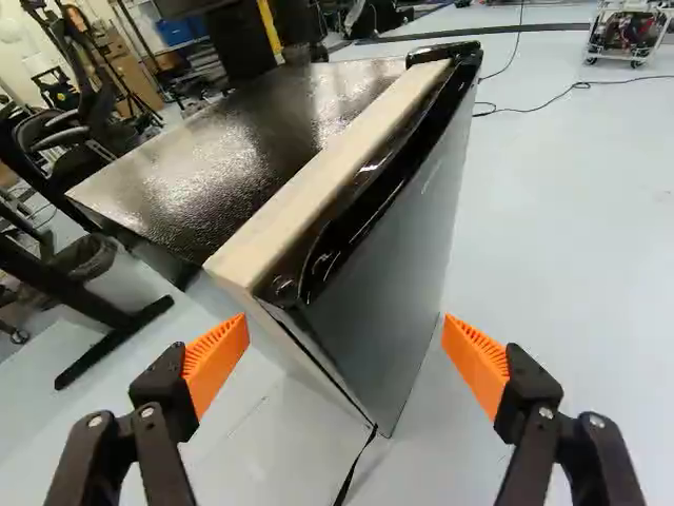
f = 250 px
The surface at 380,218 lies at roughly 8.2 inches from the camera.
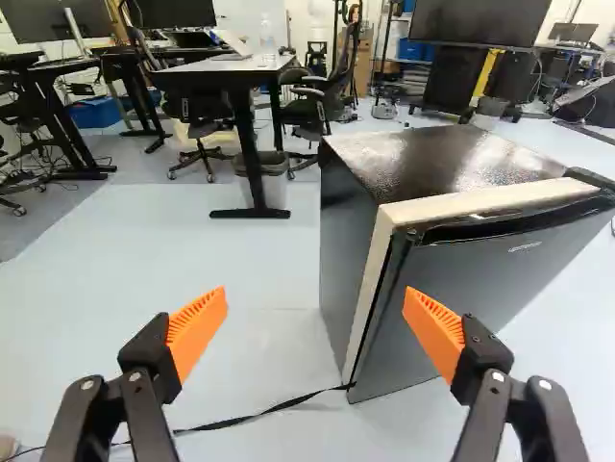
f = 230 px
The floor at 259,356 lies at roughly 37.0 inches from the camera.
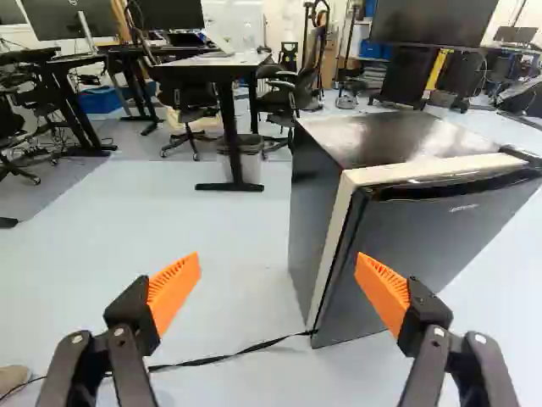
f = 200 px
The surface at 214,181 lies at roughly 70.4 inches from the camera.
